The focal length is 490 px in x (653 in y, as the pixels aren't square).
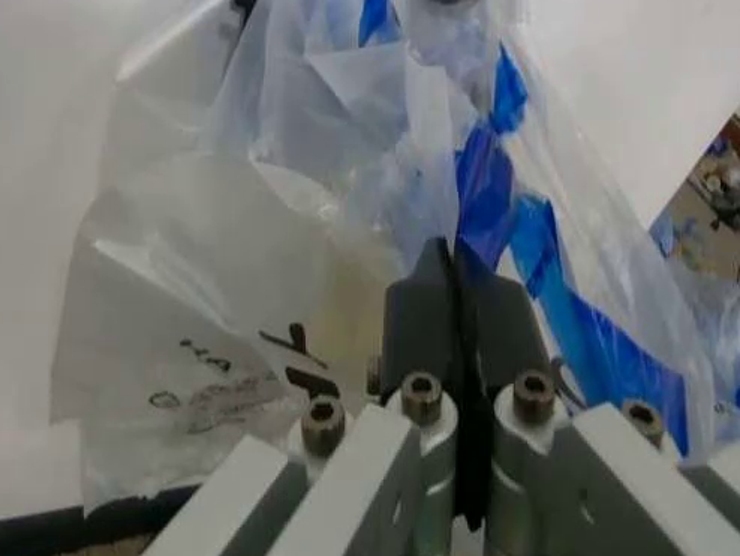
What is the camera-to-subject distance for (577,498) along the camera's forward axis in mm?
74

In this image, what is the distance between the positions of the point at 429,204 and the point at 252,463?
83 millimetres

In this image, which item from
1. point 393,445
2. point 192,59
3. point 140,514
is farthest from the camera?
point 140,514

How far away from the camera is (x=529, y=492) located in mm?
85

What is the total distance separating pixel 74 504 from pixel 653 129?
64.4 centimetres

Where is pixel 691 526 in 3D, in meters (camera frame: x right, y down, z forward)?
(0.040, 0.023, 0.058)

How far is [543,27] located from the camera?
0.369m

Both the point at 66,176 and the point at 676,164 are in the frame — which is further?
the point at 676,164

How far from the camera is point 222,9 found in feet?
0.804

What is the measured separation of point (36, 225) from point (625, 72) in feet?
1.558

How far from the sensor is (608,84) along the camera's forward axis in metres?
0.439

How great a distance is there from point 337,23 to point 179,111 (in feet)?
0.313

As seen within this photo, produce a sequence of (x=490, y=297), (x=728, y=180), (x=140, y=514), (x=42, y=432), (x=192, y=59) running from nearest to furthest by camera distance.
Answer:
(x=490, y=297) → (x=192, y=59) → (x=42, y=432) → (x=140, y=514) → (x=728, y=180)

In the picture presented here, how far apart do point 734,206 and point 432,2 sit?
386.8 cm

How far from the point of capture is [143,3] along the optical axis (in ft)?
0.840

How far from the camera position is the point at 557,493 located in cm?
7.8

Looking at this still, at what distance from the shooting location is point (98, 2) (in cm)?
24.8

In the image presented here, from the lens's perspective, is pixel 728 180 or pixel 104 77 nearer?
pixel 104 77

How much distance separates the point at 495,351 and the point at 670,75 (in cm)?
49.4

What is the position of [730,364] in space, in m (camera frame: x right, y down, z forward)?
(0.694, 0.126, 0.882)

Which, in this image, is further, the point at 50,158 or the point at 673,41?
the point at 673,41

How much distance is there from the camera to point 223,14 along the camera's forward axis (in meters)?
0.246

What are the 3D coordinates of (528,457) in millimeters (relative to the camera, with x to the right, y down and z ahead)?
(28, 23, 83)
